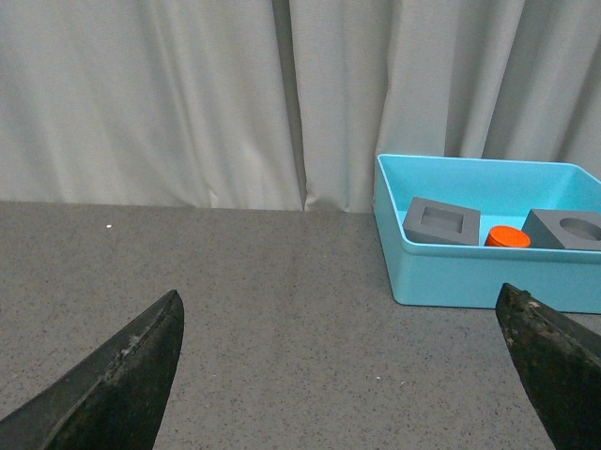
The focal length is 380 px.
Prompt: Camera distance of pixel (486, 289)?
Response: Roughly 44.0 centimetres.

Prompt: Is pixel (266, 276) nearer to the point the photo was taken from than pixel (590, 357)? Yes or no?
Response: No.

Prompt: depth of pixel (480, 157)
Response: Roughly 60.6 centimetres.

Prompt: Estimate the distance from the camera to pixel (281, 344).
Response: Roughly 41.6 centimetres.

Prompt: Which sits closer to the camera, pixel (548, 413) or pixel (58, 30), in this frame?
Response: Pixel (548, 413).

